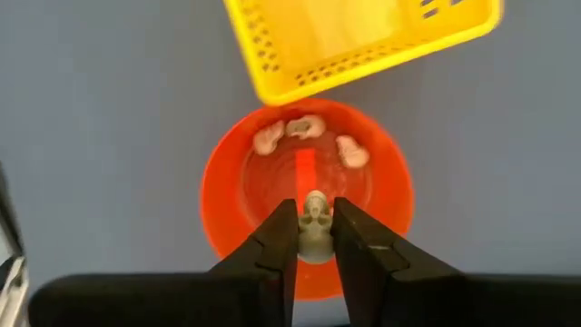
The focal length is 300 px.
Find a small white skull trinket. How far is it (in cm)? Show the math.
Location: (316, 225)
Endpoints: (316, 190), (316, 263)
Apparent size = 263 - 190 = 73 px
Physical size ≈ 2.5 cm
Depth = focal length × physical size / apparent size = 300 × 2.5 / 73 = 10.3 cm
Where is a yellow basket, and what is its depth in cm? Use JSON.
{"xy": [353, 36], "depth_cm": 18.1}
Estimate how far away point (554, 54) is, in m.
0.18
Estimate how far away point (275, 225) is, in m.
0.08
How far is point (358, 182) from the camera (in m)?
0.20
